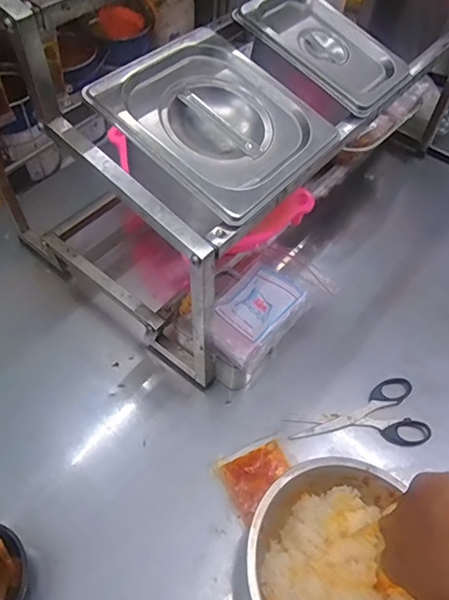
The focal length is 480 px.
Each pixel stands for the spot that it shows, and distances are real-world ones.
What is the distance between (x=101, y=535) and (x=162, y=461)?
0.292 feet

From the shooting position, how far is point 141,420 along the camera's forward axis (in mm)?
518

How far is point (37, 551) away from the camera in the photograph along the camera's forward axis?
460 mm

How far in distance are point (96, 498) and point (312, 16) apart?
1.852 feet

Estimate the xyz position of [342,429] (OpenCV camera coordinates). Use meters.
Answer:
(0.128, 0.141, 0.519)

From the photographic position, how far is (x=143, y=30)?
2.01 meters

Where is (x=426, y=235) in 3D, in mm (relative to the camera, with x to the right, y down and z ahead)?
(335, -106, 791)

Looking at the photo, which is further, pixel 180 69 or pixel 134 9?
pixel 134 9

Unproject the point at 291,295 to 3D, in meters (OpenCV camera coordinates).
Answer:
(0.073, -0.005, 0.522)

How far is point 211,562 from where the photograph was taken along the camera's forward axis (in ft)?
1.47

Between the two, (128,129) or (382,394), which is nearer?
(128,129)

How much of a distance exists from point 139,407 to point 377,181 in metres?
0.57

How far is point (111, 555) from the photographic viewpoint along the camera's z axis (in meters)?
0.46

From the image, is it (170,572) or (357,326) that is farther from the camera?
(357,326)

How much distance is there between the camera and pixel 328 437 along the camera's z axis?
51.4 cm

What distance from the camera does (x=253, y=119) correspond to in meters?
0.45

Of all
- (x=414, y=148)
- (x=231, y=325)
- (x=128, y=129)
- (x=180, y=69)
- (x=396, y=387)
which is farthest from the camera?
(x=414, y=148)

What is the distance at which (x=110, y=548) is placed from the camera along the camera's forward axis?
46.2 centimetres

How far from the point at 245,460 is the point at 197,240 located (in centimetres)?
25.1

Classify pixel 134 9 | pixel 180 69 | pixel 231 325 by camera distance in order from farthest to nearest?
1. pixel 134 9
2. pixel 231 325
3. pixel 180 69

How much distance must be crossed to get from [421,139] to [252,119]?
0.48m

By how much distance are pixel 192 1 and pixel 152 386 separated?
2144mm

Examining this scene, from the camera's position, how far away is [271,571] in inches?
16.26
